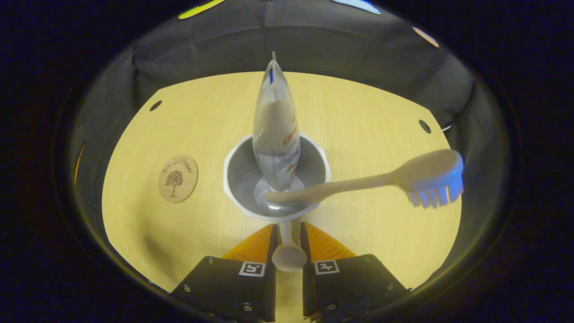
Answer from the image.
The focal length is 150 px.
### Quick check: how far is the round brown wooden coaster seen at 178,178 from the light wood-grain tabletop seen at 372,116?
Roughly 38 cm in a straight line.

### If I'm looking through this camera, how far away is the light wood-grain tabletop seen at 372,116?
Maybe 24 cm.

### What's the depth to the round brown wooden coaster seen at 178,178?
I'd say 18 cm.

